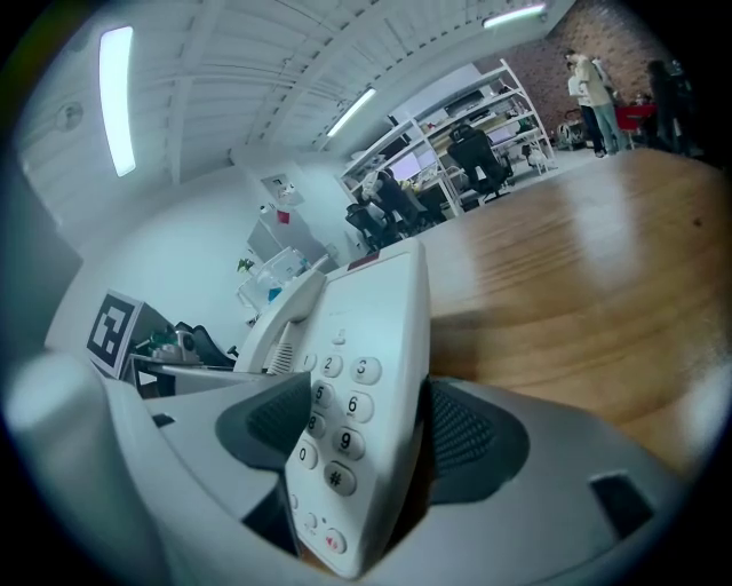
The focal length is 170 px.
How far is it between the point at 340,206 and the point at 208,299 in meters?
2.734

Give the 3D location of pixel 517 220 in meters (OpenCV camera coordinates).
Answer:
(0.241, -0.111, 0.212)

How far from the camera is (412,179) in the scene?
2519 mm

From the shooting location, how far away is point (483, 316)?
0.469ft

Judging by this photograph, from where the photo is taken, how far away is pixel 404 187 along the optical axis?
1946 mm

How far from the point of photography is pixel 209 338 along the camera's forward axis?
126.1 cm

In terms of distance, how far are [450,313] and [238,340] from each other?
216.8 cm

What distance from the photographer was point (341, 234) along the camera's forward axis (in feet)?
9.852

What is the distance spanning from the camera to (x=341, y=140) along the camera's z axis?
3.248 meters

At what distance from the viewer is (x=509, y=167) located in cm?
135.6

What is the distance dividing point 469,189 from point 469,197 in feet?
0.602

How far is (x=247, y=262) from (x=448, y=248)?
5.161 ft

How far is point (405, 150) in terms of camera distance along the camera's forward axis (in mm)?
2532

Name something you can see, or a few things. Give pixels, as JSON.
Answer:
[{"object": "keypad", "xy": [334, 418]}]

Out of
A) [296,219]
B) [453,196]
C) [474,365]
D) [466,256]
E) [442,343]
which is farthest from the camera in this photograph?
[453,196]

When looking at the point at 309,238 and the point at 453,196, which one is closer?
the point at 309,238

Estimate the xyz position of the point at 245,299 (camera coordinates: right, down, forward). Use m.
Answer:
(-0.930, 0.071, 1.157)

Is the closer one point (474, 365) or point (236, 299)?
point (474, 365)
